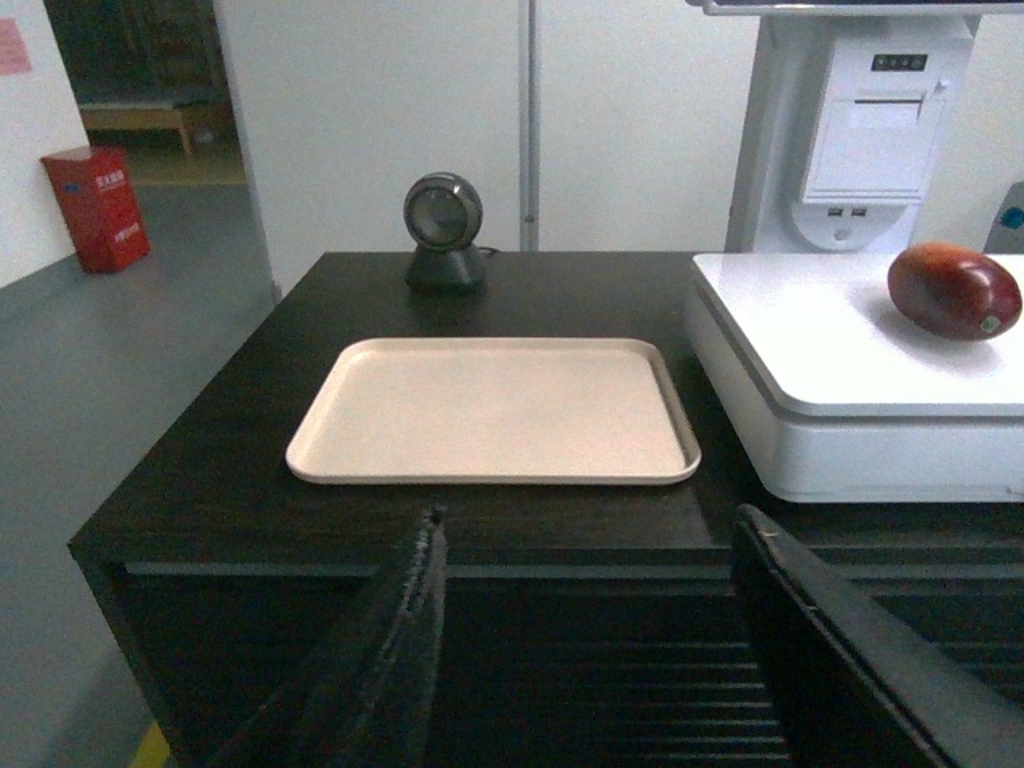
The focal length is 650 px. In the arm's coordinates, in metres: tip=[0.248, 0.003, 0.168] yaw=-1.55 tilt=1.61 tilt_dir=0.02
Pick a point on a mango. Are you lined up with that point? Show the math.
Mango: pixel (956, 290)
Going straight down, the gripper lands: below the image
Offset right in the image ≈ 0.273 m
Offset up in the image ≈ 0.323 m
Image right, in the arm's axes = (cos(yaw), sin(yaw)) = (cos(-1.55), sin(-1.55)) = (0.021, -1.000)
Image up, in the arm's axes = (-sin(yaw), cos(yaw)) = (1.000, 0.021)
Move = offset right × image right + offset up × image up = 0.273 × (0.021, -1.000) + 0.323 × (1.000, 0.021) = (0.329, -0.266) m
Target = tip + move = (0.248, 0.003) + (0.329, -0.266) = (0.577, -0.263) m
Distance to move = √(0.329² + (-0.266)²) = 0.423 m
Lined up (within 0.02 m)? 0.423 ≥ 0.02, so no
